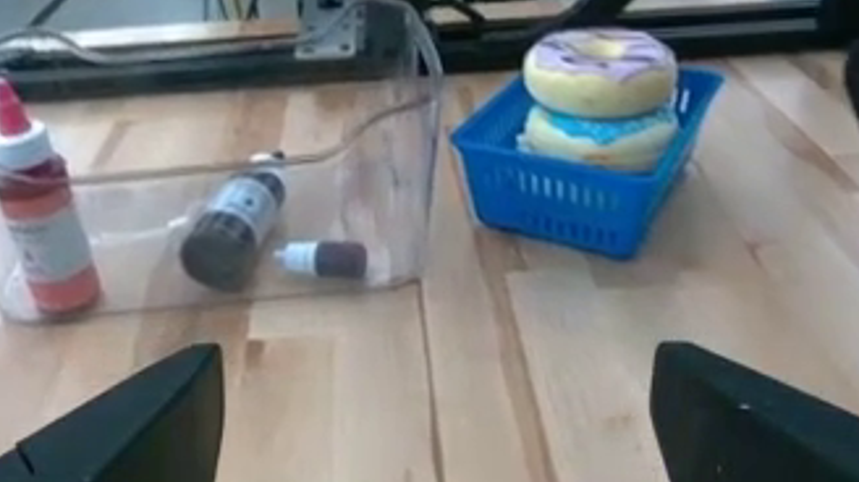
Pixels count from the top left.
[request] Is the gripper going to be short of the red bottle even after moving 0.7 metres in the direction it points?
Options: No | Yes
[reply] No
[request] What's the sideways correction so the jaws line up with the frosted donut near (601, 74)?
Options: right 0.11 metres | left 0.11 metres
[reply] right 0.11 metres
[request] From where this photo was taken, how far away is the blue basket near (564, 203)?
Options: 0.44 metres | 0.27 metres | 0.72 metres
[reply] 0.44 metres
[request] i need the depth for the frosted donut near (601, 74)
Options: 0.67 metres | 0.44 metres
[reply] 0.44 metres
[request] What's the sideways correction so the jaws line up with the red bottle?
Options: right 0.17 metres | left 0.17 metres
[reply] left 0.17 metres
[request] What lateral offset separates the blue basket from the gripper's fingertips?
Options: right 0.09 metres | left 0.09 metres
[reply] right 0.09 metres
